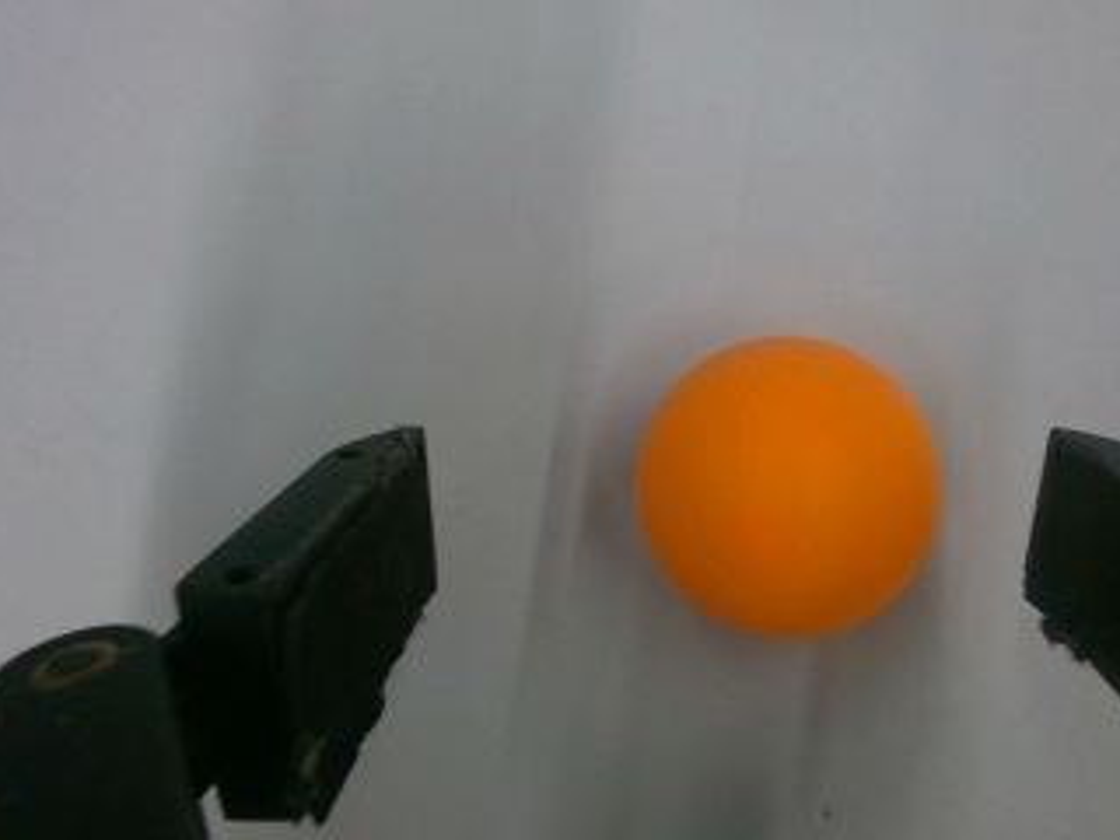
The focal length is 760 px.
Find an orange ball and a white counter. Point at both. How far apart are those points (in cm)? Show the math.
Orange ball: pixel (789, 484), depth ~ 9.0 cm
White counter: pixel (187, 229), depth ~ 14.3 cm
Offset in the image plane ~ 11.4 cm
Depth offset = 14.3 - 9.0 = 5.3 cm
Distance = sqrt(offset in the image plane**2 + depth offset**2) = sqrt(11.4**2 + 5.3**2) = 12.6 cm
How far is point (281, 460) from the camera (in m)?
0.139
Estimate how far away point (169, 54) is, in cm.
14.6
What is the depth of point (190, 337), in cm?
14.2
